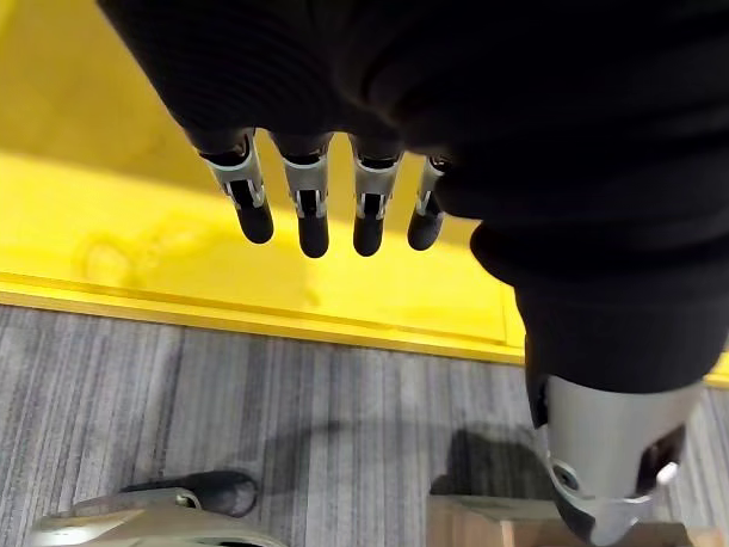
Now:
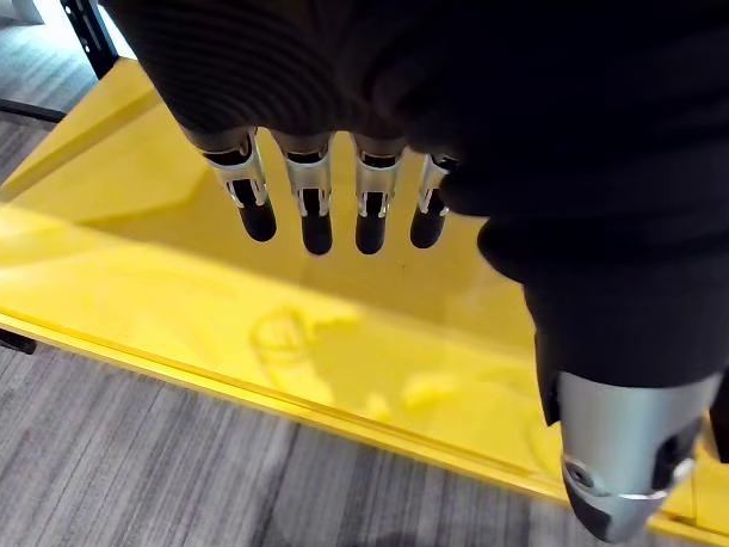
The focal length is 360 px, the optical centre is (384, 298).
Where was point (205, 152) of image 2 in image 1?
on the gripper
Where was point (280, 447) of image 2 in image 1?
[166, 365]
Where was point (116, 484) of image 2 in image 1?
out of view
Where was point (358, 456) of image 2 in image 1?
[252, 361]
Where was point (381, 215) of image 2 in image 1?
on the gripper
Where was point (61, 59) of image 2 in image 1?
out of view
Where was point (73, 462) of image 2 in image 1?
out of view
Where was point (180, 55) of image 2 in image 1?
on the gripper
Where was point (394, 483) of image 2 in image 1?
[290, 377]
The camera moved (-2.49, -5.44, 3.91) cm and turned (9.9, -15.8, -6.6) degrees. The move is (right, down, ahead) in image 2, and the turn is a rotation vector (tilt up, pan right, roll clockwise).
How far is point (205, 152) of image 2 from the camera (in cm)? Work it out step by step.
In image 1: it moves with the camera, so can't triangulate
Depth ≈ 10.7 cm
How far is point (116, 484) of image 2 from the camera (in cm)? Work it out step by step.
In image 1: out of view, so can't triangulate
Depth ≈ 50.7 cm
